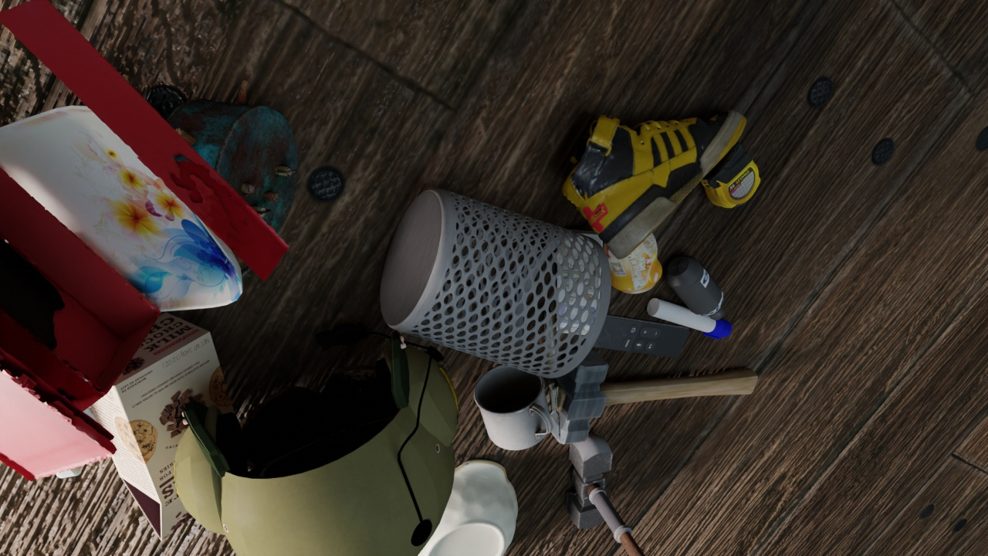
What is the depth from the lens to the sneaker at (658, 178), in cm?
75.0
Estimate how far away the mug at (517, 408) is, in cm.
83.6
